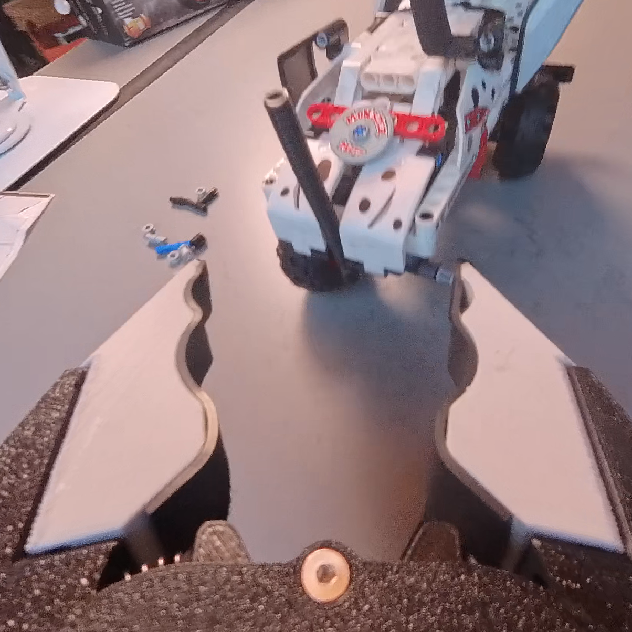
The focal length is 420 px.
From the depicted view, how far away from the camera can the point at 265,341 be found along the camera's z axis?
227mm

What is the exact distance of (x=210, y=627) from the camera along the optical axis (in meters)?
0.049

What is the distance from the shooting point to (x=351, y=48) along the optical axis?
17.1 cm

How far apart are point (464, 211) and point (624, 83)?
0.171 m

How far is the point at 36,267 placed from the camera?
29.8cm

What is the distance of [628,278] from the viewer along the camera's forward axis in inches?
8.01

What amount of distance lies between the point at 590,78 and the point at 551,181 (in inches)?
4.71

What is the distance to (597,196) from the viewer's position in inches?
9.29

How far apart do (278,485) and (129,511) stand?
0.417 ft

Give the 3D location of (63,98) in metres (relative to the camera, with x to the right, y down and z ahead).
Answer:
(-0.251, -0.220, 0.436)

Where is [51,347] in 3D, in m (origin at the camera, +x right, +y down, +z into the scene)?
(-0.151, 0.017, 0.254)

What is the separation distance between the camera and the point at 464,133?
0.146m

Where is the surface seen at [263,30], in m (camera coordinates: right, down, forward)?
(-0.054, -0.309, 0.452)

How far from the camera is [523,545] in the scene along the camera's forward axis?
6.1 cm

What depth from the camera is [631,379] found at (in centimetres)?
17.7
